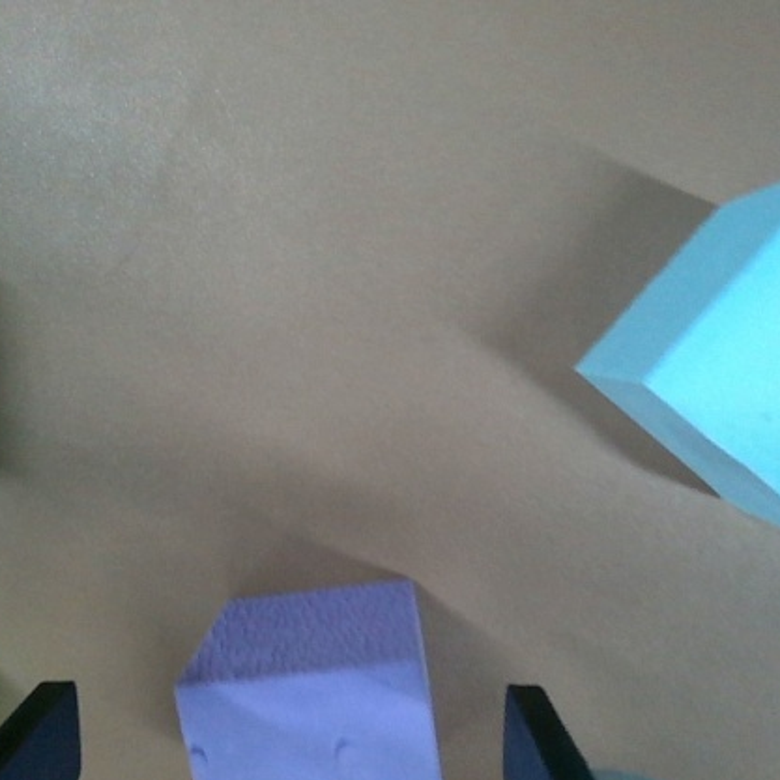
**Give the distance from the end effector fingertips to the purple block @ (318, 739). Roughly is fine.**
1 cm

